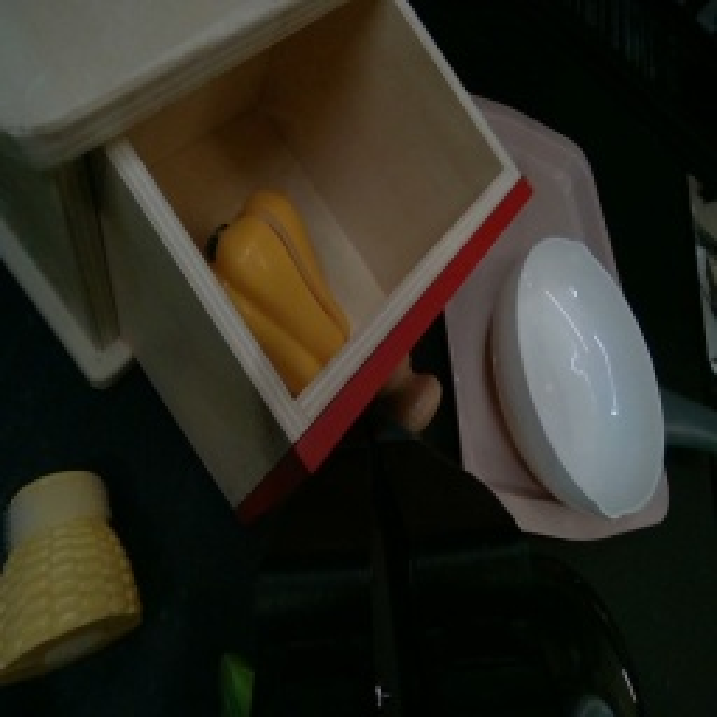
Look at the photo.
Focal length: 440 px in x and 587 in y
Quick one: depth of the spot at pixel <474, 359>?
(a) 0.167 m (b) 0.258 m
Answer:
(b)
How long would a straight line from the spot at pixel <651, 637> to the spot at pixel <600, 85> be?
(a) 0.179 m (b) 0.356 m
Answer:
(b)
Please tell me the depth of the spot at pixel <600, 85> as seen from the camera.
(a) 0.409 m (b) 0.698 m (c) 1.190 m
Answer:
(a)
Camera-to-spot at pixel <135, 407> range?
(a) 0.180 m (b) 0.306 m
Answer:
(a)
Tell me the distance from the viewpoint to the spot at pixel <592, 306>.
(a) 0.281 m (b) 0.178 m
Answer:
(a)
